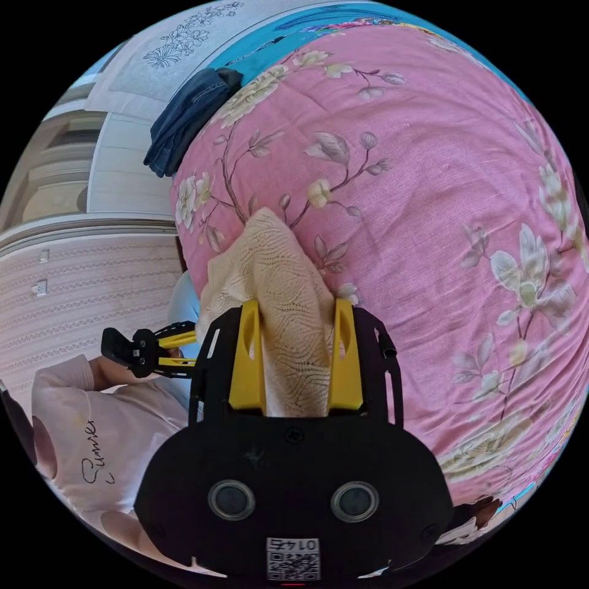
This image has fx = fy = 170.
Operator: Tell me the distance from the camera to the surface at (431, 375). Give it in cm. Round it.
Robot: 11 centimeters
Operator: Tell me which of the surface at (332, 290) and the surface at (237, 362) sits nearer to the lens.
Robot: The surface at (237, 362)
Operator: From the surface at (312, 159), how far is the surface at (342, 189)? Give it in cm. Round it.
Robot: 5 centimeters
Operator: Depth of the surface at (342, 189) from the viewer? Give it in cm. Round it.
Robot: 13 centimeters
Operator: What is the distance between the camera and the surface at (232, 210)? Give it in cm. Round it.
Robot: 19 centimeters
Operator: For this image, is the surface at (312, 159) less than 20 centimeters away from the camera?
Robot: Yes
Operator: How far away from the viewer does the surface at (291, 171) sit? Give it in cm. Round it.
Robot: 14 centimeters
